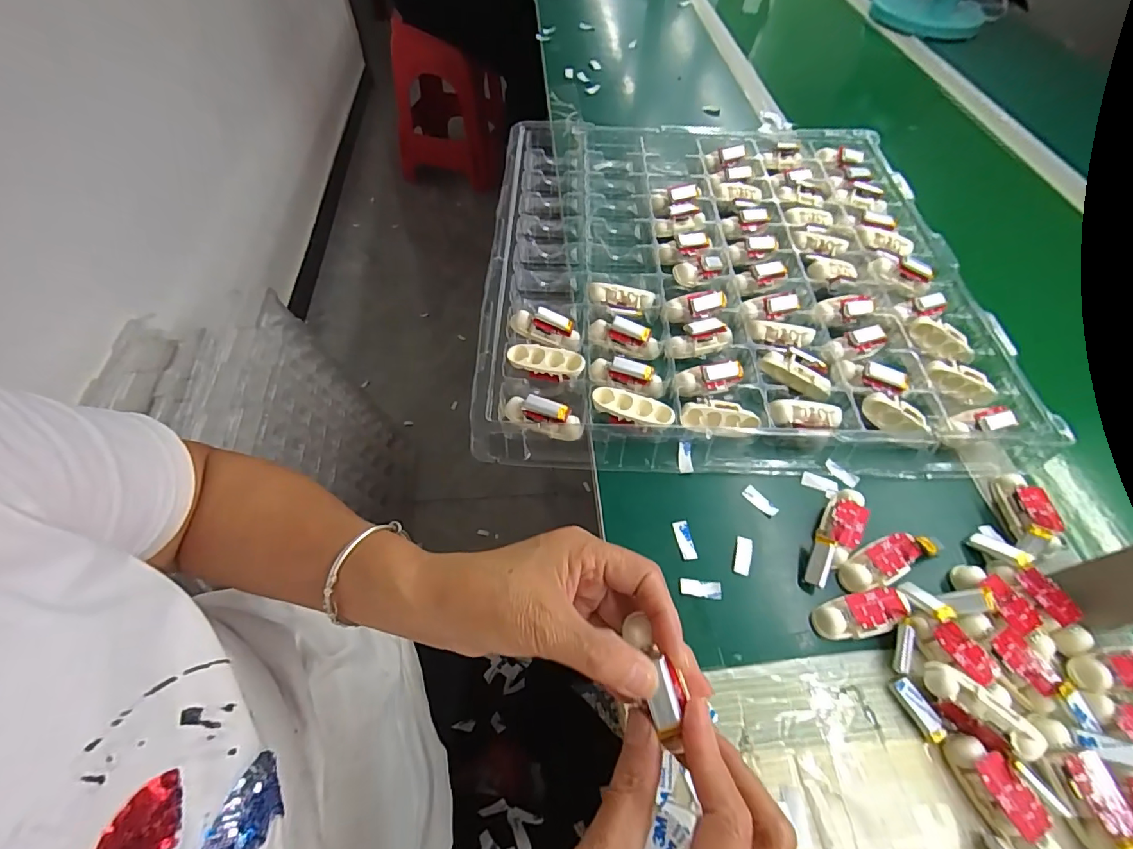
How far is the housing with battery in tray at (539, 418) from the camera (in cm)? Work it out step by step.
Endpoints: (505, 403), (583, 431)
Real span ≈ 6.6 cm
Span in the image = √((583 - 505)² + (431 - 403)²) = 83 px
Focal length ≈ 480 px
Depth = focal length × real span / span in the image = 480 × 6.6 / 83 = 38.2 cm
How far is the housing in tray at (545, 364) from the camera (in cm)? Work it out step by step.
Endpoints: (505, 354), (585, 369)
Real span ≈ 6.9 cm
Span in the image = √((585 - 505)² + (369 - 354)²) = 81 px
Depth = focal length × real span / span in the image = 480 × 6.9 / 81 = 40.9 cm
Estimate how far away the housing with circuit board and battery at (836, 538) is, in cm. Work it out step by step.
Endpoints: (856, 490), (818, 588)
Real span ≈ 7.4 cm
Span in the image = √((856 - 818)² + (588 - 490)²) = 105 px
Depth = focal length × real span / span in the image = 480 × 7.4 / 105 = 33.8 cm
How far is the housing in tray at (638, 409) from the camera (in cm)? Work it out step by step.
Endpoints: (591, 395), (675, 420)
Real span ≈ 7.0 cm
Span in the image = √((675 - 591)² + (420 - 395)²) = 88 px
Depth = focal length × real span / span in the image = 480 × 7.0 / 88 = 38.2 cm
